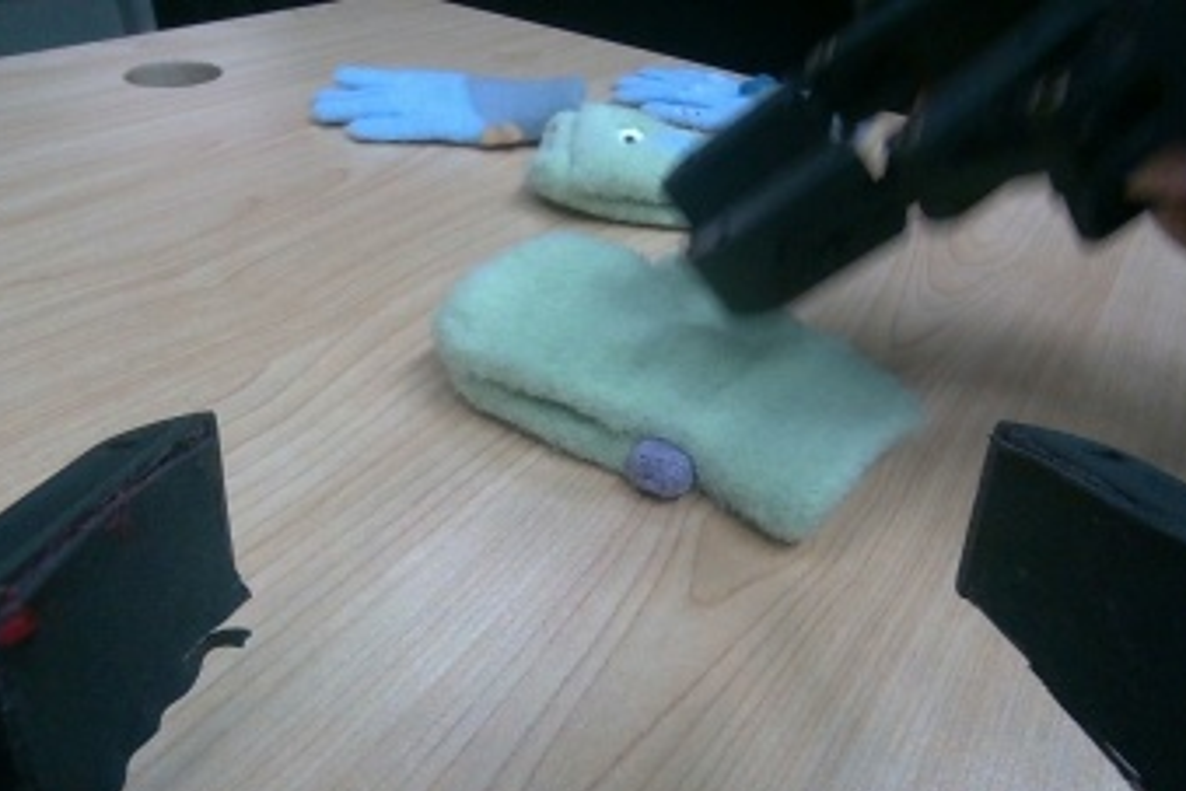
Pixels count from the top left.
Of the face mitten at (690,393) and the blue glove at (690,96), which lies nearer to the camera?
=> face mitten
Of the purple bobble at (662,463) and the green cloth at (610,152), which lies nearer to the camera?
=> purple bobble
Please compute the straight-line distance between the blue glove at (690,96) and the face mitten at (690,393). Use centimetres. Leave out the unit.
=> 27.4
How much is the distance from the green cloth at (610,152) to the purple bobble at (662,463)? Use centimetres. Leave out the unit.
=> 16.0
How wide is the purple bobble at (662,463), for grasping purposes? Use centimetres. Leave out the unit.
=> 1.5
